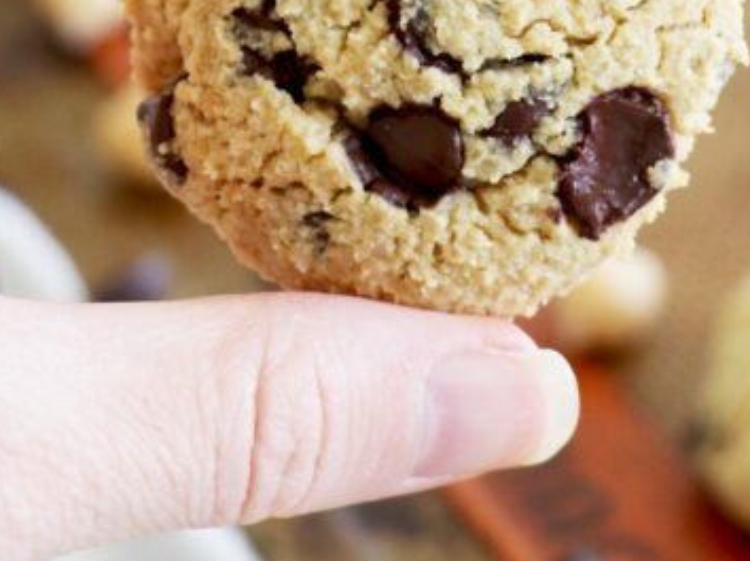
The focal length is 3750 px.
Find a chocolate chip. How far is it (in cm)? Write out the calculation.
Position in the image: (613, 157)
Edges: (579, 231), (647, 92)
Size in pixels = √((647 - 579)² + (231 - 92)²) = 155 px
True size ≈ 1.4 cm
Distance from the camera = focal length × true size / size in pixels = 3750 × 1.4 / 155 = 33.9 cm
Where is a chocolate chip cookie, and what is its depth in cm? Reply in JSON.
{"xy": [437, 11], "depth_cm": 33.1}
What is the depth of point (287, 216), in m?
0.335
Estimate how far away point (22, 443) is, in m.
0.310
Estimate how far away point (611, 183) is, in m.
0.334
